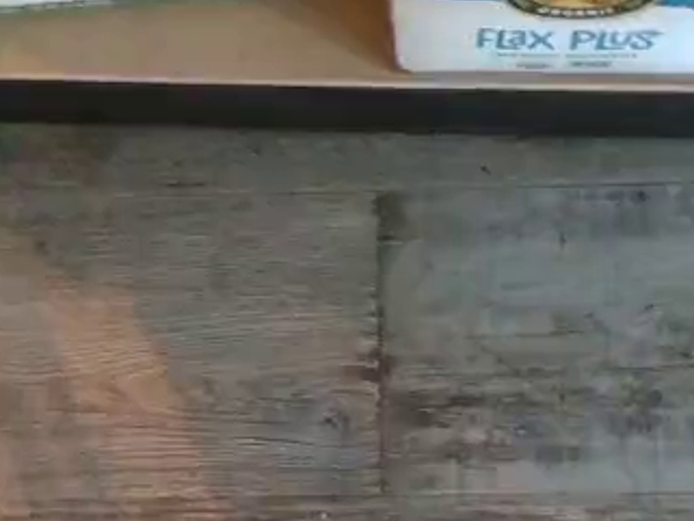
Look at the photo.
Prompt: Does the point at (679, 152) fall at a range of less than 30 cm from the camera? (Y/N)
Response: N

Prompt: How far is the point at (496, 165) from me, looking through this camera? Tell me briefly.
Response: Looks like 57.0 cm.

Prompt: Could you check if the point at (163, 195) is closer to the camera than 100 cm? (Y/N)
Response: Y

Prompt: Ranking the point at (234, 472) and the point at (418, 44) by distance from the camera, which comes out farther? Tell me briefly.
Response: The point at (234, 472) is further away.

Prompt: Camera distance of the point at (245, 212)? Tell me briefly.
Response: The depth is 57.6 cm.

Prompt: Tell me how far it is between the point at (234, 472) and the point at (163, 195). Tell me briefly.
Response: About 12.5 cm apart.

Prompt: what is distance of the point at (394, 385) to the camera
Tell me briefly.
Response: That's 55.7 cm.

